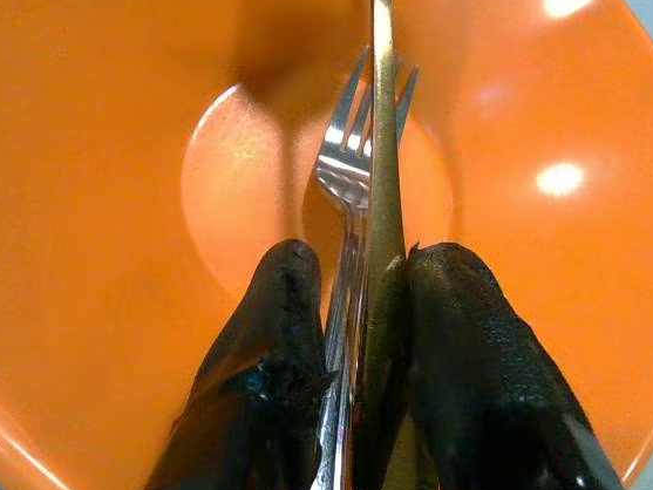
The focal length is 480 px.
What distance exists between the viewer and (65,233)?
0.331 feet

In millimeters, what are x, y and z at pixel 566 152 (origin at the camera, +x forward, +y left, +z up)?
(148, -76, 29)

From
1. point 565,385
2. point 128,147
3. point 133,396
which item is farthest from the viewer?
point 128,147

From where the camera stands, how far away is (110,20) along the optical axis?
11.4cm

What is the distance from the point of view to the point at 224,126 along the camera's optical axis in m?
0.14

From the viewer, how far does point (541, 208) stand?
14.9 cm

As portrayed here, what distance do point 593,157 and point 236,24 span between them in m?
0.12

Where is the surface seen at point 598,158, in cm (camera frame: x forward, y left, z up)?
(14.5, -8.4, 2.7)

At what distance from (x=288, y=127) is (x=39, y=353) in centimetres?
9.6

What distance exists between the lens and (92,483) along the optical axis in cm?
7.6

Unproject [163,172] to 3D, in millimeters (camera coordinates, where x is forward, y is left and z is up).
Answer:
(132, 46, 20)

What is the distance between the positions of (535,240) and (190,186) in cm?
10.6

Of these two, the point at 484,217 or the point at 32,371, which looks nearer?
the point at 32,371

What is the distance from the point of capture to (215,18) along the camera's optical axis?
133 mm

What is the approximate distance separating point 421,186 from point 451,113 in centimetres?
2.7

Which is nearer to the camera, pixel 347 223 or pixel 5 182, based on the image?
pixel 5 182

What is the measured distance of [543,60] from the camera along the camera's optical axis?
14.8 cm

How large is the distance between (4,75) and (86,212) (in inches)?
1.25

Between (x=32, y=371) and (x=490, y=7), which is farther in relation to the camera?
(x=490, y=7)

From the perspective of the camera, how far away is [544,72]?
149 millimetres

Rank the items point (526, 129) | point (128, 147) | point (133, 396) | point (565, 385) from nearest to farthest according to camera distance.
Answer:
point (565, 385)
point (133, 396)
point (128, 147)
point (526, 129)

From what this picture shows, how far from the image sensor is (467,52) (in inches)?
5.98

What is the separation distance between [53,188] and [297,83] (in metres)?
0.08
